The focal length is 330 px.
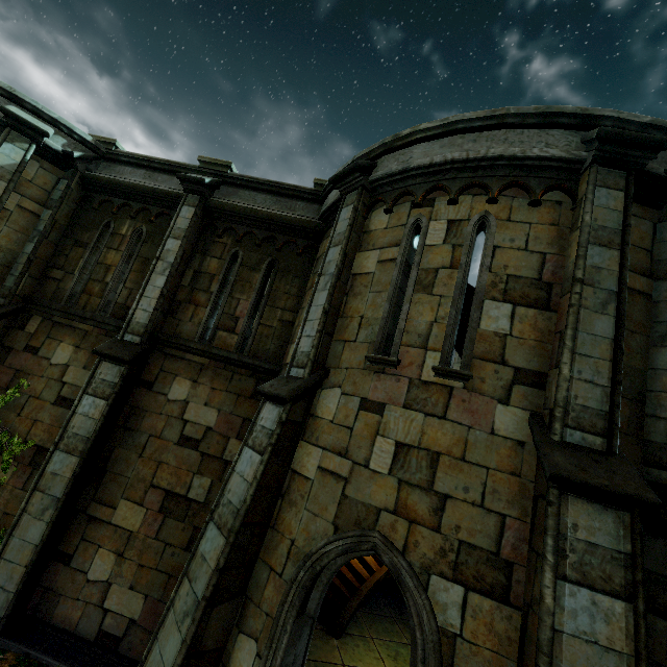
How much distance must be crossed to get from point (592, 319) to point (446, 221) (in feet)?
8.05

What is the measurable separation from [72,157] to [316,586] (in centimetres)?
1098

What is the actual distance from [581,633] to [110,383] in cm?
812

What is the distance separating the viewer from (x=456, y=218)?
527 cm

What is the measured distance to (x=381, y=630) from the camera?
9.34 metres

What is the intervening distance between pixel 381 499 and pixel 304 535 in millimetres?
1259

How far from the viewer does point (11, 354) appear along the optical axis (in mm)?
7891

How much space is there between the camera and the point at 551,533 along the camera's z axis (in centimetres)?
329

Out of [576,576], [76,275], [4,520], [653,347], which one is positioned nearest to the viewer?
[576,576]

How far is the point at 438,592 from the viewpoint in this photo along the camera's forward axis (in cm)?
373

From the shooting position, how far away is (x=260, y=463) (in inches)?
194

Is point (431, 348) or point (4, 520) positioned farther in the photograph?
point (4, 520)

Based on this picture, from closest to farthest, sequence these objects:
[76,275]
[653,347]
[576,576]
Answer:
1. [576,576]
2. [653,347]
3. [76,275]

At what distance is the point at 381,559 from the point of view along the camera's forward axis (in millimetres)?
4012

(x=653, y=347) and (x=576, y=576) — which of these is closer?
(x=576, y=576)

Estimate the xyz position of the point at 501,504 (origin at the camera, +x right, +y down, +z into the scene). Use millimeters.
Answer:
(1975, 2012, 3914)

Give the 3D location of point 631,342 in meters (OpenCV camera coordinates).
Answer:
(3.89, 0.12, 4.36)

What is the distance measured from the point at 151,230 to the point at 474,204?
7785 mm

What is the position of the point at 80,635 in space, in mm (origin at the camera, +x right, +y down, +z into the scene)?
(-4529, 5407, 5977)

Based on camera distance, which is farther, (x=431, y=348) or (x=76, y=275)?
(x=76, y=275)

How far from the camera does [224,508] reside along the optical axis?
5.07 meters

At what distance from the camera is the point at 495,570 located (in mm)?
3707

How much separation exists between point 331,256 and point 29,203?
8.03m
